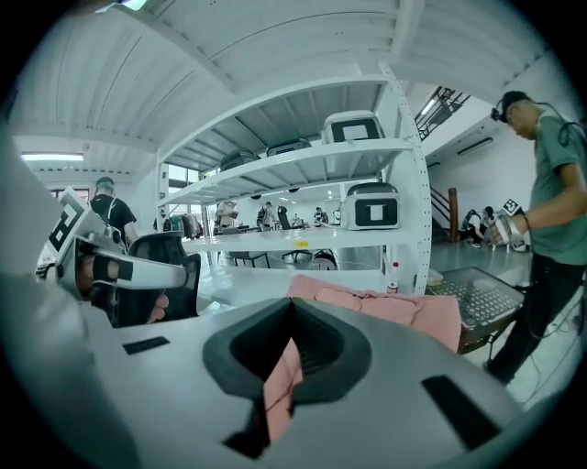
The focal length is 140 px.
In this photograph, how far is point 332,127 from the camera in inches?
23.71

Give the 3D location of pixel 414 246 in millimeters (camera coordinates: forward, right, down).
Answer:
(852, 920, 124)

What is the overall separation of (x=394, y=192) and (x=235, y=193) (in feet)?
4.32

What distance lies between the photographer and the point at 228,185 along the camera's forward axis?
93.9cm

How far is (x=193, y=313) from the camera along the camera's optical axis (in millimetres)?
665

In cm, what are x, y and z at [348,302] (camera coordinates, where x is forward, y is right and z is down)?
(45.2, 19.9, 26.4)

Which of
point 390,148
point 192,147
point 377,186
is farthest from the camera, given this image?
point 192,147

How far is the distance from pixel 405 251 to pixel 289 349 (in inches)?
40.20

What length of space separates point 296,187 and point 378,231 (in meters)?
0.81

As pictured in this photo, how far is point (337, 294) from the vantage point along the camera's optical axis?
0.49m

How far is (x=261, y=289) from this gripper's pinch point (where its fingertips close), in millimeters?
987

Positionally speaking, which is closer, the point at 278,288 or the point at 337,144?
the point at 337,144

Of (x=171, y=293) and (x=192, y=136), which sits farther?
(x=192, y=136)

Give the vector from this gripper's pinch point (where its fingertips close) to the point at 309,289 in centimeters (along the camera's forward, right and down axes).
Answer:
(46.3, 7.6, 20.1)

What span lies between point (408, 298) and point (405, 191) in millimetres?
794

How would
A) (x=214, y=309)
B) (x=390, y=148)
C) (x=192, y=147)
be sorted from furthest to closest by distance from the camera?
(x=214, y=309) → (x=192, y=147) → (x=390, y=148)

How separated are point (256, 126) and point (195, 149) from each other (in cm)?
60.9

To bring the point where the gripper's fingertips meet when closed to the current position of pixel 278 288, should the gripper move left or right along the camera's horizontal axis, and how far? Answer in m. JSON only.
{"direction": "left", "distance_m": 0.110}

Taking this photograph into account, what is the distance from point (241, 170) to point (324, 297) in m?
0.74

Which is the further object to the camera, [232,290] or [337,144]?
[232,290]

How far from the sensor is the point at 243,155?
2.907ft

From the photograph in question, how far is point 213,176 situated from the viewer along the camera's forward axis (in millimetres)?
743

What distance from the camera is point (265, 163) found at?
646mm

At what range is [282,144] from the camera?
0.81 m

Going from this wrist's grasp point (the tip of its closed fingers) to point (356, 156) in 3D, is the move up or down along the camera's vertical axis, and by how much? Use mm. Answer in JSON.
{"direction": "up", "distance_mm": 451}

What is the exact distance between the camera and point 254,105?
637 millimetres

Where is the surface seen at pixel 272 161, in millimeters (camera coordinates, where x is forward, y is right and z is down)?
(634, -102, -341)
